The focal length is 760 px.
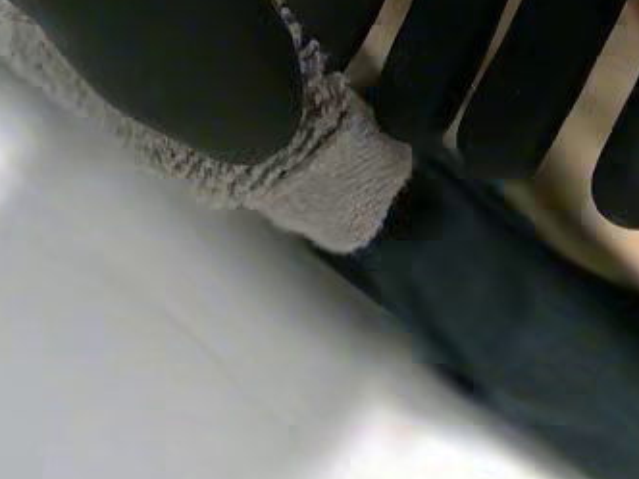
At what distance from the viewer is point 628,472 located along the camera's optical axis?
19.0cm

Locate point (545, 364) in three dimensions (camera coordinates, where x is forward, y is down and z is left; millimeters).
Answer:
(165, 28, -50)

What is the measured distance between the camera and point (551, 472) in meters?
0.204

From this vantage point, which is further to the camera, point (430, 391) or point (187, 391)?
point (430, 391)

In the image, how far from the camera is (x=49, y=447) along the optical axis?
14.2 centimetres

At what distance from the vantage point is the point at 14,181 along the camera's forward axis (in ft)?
0.537

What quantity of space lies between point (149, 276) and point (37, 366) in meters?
0.031

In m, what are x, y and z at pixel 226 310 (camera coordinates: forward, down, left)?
(0.176, 0.016, 0.021)

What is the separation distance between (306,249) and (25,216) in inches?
2.58

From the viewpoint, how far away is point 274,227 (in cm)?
19.3

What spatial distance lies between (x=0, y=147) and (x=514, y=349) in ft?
0.384

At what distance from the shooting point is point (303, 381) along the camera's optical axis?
17.7 centimetres

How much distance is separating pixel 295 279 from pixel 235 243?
0.017 m

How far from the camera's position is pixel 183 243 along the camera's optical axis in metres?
0.179

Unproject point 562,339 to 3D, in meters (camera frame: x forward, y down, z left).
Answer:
(0.166, 0.022, -0.054)

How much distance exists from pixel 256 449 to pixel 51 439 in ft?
0.134

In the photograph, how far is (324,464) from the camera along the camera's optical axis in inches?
6.66

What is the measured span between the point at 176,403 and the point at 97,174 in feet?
0.179

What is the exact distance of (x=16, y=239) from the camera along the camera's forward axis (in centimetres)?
15.8
